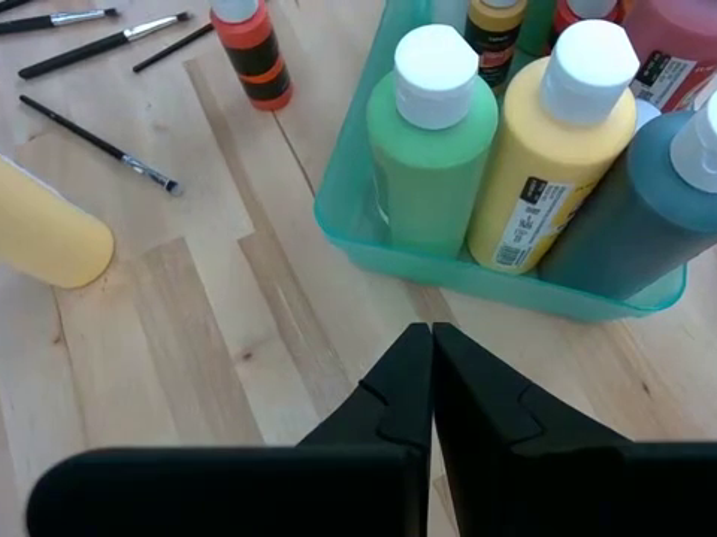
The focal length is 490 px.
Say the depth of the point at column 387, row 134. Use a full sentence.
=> In camera coordinates, the point at column 387, row 134 has a depth of 17.4 centimeters.
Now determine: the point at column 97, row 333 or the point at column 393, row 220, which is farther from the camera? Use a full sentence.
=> For the point at column 97, row 333 versus the point at column 393, row 220, the deeper object is the point at column 97, row 333.
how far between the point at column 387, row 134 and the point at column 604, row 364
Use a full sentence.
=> The point at column 604, row 364 lies at a distance from the point at column 387, row 134 of about 19.5 centimeters.
